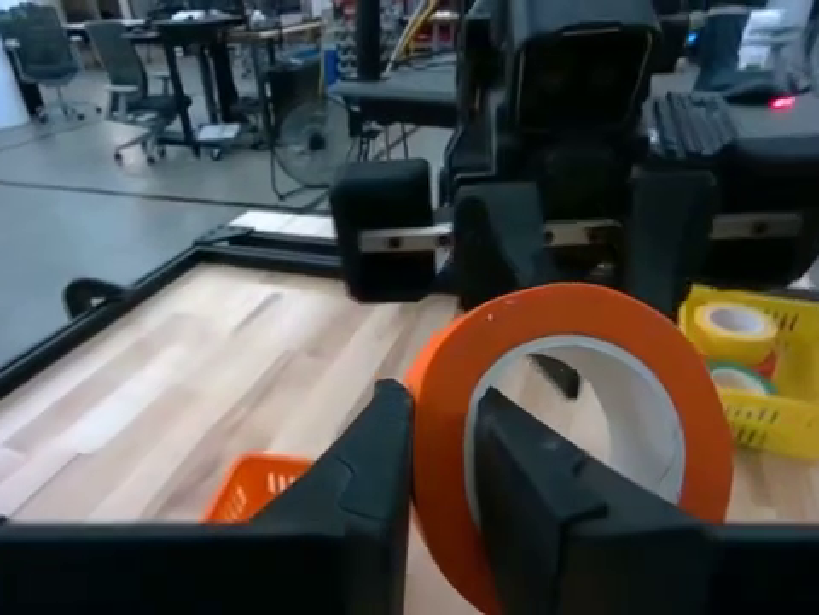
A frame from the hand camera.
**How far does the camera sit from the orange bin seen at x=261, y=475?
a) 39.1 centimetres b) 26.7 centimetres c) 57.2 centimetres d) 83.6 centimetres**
a) 39.1 centimetres

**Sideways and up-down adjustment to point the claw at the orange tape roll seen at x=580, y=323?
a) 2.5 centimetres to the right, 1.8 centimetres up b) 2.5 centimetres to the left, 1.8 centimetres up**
a) 2.5 centimetres to the right, 1.8 centimetres up

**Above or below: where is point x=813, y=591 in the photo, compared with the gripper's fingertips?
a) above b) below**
b) below

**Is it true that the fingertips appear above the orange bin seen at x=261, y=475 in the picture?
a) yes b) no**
a) yes

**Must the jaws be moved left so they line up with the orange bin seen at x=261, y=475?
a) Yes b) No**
a) Yes

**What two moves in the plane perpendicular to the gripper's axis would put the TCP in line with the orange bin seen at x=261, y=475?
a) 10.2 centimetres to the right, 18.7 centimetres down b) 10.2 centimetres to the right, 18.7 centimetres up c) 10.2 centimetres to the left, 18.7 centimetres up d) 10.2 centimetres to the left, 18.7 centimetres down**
d) 10.2 centimetres to the left, 18.7 centimetres down

